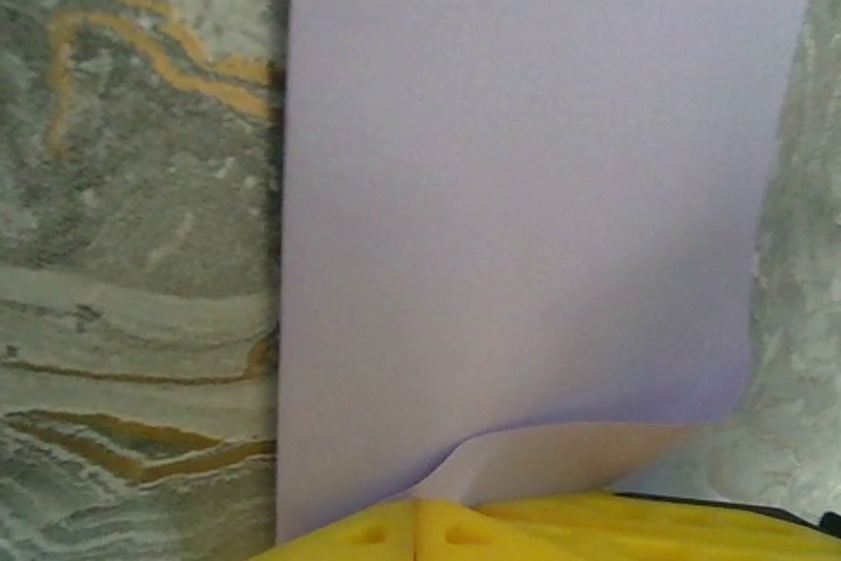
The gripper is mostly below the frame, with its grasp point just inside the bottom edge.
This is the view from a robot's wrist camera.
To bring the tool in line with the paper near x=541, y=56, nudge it right.
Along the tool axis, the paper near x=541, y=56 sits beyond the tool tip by 2.0 cm.
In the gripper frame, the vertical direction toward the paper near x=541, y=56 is up.
